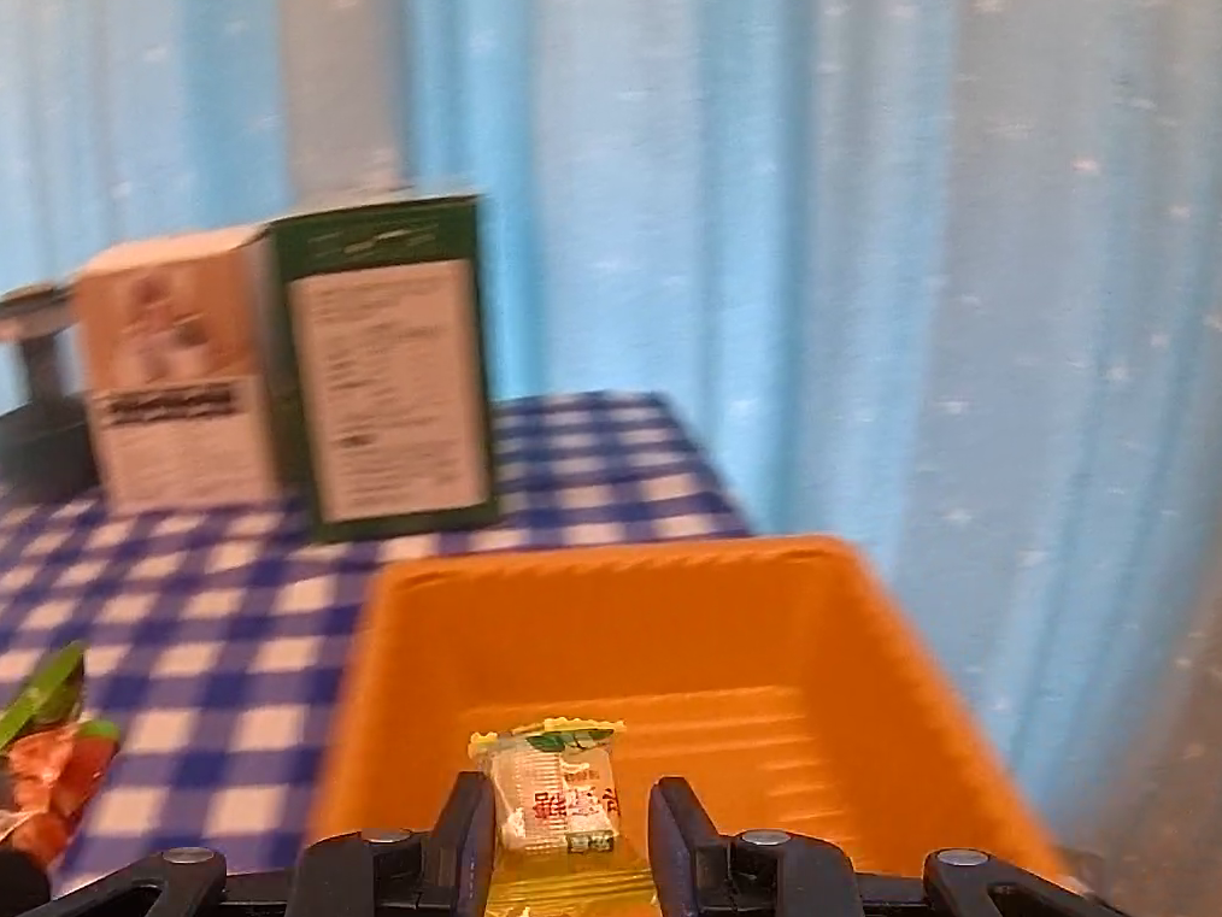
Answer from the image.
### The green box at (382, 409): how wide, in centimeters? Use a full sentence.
Edge to edge, the green box at (382, 409) spans 12.5 centimeters.

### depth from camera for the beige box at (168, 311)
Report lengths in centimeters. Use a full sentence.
The beige box at (168, 311) appears at a camera distance of 54.3 centimeters.

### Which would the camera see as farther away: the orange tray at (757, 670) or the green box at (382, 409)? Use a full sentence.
Of the orange tray at (757, 670) and the green box at (382, 409), the one farther from the camera is the green box.

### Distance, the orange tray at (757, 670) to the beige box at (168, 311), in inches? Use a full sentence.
The actual distance between the orange tray at (757, 670) and the beige box at (168, 311) is close to 17.3 inches.

